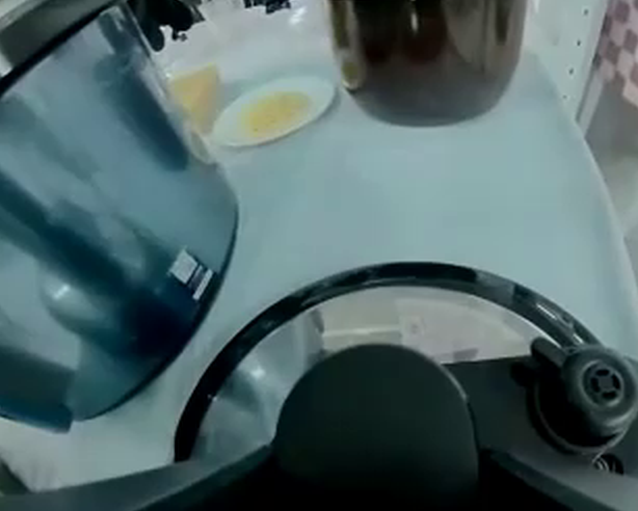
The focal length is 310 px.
What is the depth value of the spot at pixel x=422, y=262? Use centimeters. Answer in JSON. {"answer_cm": 18.4}
depth from camera for the pale blue table at x=495, y=194
Use centimeters. Answer in JSON. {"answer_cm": 22.0}
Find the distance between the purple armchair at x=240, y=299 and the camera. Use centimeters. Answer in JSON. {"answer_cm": null}
